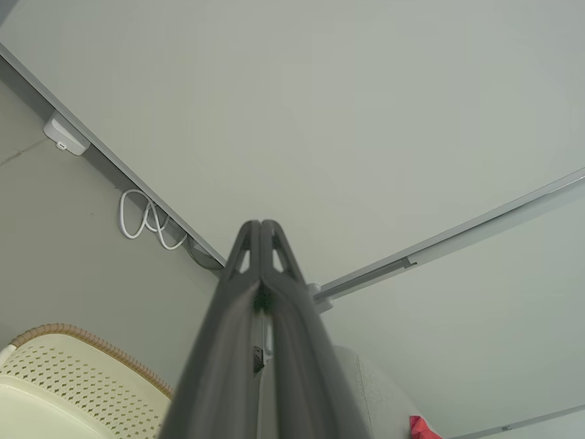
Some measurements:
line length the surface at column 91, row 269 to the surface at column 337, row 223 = 55.1 centimetres
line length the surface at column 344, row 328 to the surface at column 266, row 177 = 59.0 centimetres
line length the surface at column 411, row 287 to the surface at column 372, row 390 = 38.8 centimetres
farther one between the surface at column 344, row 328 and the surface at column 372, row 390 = The surface at column 344, row 328
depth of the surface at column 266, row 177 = 73.2 centimetres
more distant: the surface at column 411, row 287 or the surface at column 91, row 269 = The surface at column 411, row 287
